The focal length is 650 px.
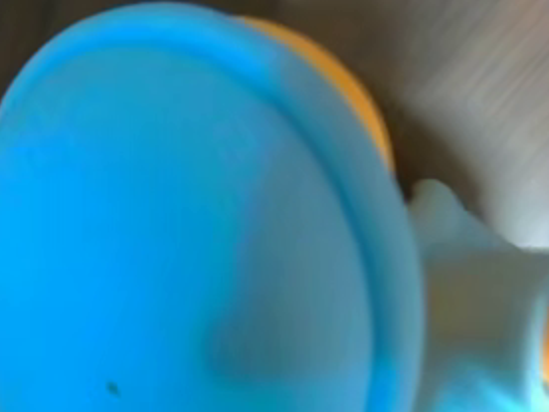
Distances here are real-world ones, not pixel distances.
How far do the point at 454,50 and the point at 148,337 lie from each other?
0.058m

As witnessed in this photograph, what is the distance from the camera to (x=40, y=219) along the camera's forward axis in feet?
0.206

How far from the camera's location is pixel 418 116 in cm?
9.4

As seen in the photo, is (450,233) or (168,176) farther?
(450,233)

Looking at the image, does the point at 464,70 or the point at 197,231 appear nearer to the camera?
the point at 197,231

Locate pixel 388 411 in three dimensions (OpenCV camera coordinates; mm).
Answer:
(11, 20, 63)

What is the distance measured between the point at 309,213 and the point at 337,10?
0.039 meters

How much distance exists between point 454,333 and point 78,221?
43 mm

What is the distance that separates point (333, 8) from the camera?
8.8 centimetres

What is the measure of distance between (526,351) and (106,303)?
45mm

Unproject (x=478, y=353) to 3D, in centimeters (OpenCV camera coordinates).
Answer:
(2.2, 1.6, 7.3)

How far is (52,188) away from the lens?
0.062m

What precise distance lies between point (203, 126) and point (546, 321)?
43mm

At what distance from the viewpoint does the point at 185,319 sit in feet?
0.195

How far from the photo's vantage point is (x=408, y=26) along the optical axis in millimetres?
89

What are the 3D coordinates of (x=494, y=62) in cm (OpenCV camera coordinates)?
(3.0, -2.0, 9.2)

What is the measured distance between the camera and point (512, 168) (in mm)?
98

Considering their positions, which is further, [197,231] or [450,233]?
[450,233]

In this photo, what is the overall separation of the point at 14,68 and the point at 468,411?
7.2 centimetres

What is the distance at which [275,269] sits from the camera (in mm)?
59

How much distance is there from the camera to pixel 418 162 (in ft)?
0.316
